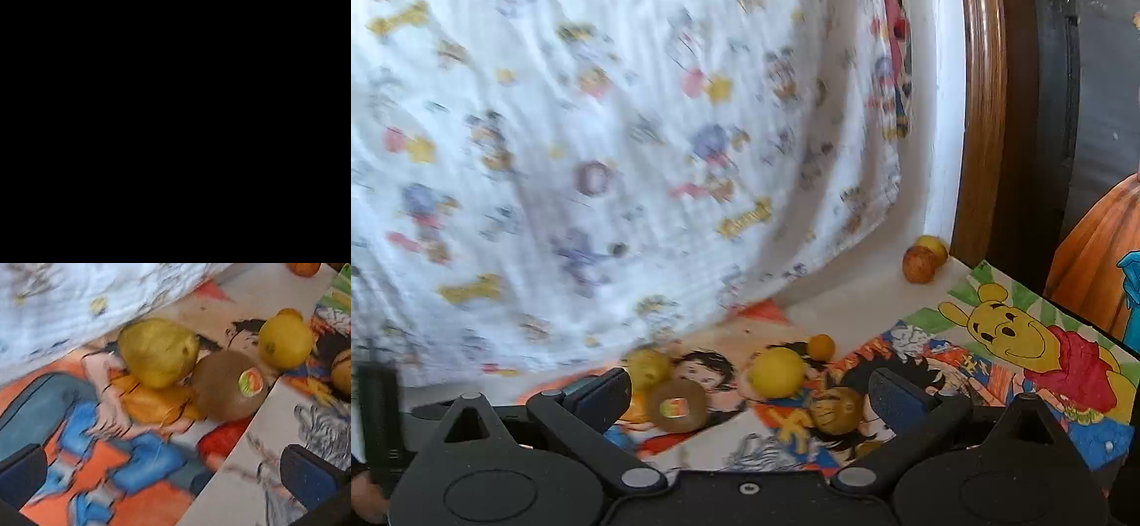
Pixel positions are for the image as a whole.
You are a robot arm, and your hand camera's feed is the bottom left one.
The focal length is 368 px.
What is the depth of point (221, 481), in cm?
22.4
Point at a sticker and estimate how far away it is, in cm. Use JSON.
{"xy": [251, 383], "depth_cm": 25.5}
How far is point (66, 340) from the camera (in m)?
0.238
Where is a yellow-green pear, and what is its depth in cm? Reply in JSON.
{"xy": [159, 352], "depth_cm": 26.4}
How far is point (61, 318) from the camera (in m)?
0.216
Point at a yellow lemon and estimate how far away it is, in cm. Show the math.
Position in the image: (285, 343)
Opposite edges: (268, 319), (302, 364)
Size in the image = √((302 - 268)² + (364 - 319)²) = 56 px
Physical size ≈ 5.4 cm
Depth = focal length × physical size / size in the image = 368 × 5.4 / 56 = 35.5 cm
